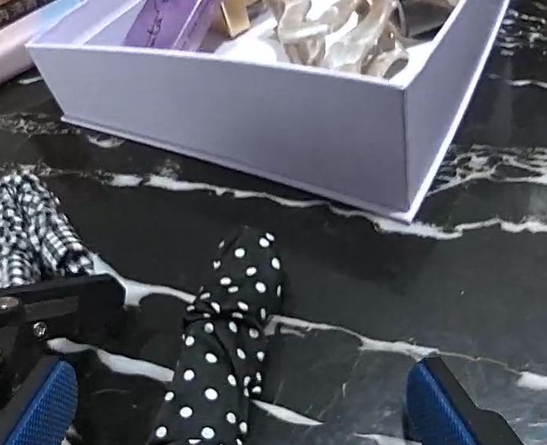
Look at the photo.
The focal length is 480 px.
Tell me the distance between the camera and the black-and-white checked scrunchie at (32, 235).
Options: 17.0 cm | 30.8 cm
-> 17.0 cm
Is the black polka-dot scrunchie at (229, 359) or the open lilac box at (252, 134) the nearer one?
Options: the open lilac box | the black polka-dot scrunchie
-> the black polka-dot scrunchie
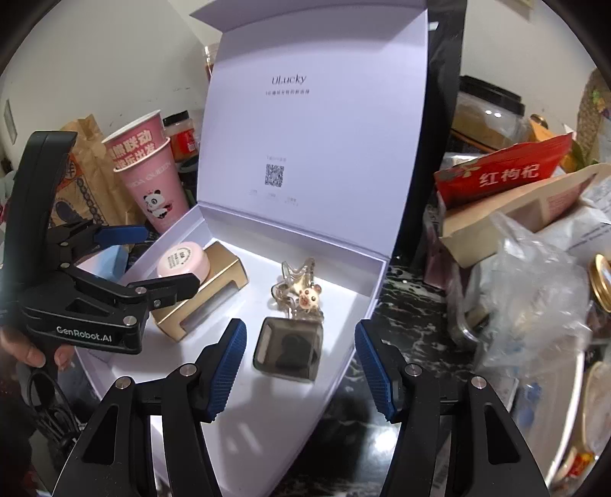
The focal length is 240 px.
Tell me the distance between the camera and the pink round compact at (184, 263).
Options: 9.5 cm | 4.9 cm | 2.5 cm | 18.6 cm
-> 18.6 cm
Is the smoky grey case at (288, 350) or point (473, 122) the nearer one?
Options: the smoky grey case at (288, 350) | point (473, 122)
-> the smoky grey case at (288, 350)
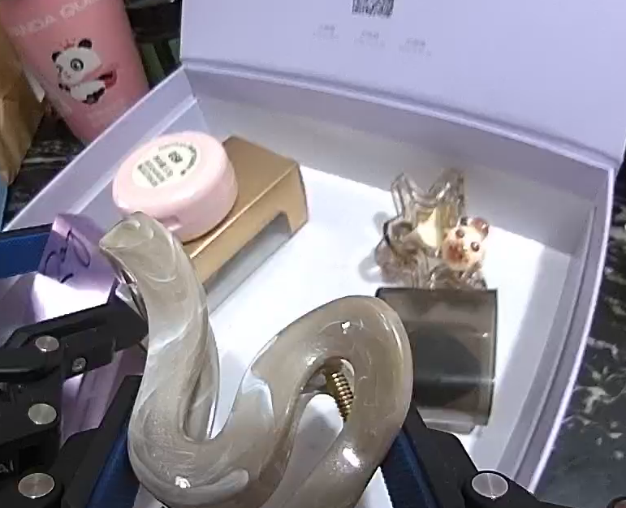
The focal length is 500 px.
Tell me the distance between the camera and point (590, 233).
Options: 17.4 cm | 6.1 cm | 29.4 cm | 10.3 cm
-> 17.4 cm
Is the dark grey box at (445, 359) or point (238, 155) the nearer one?
Options: point (238, 155) | the dark grey box at (445, 359)
-> the dark grey box at (445, 359)
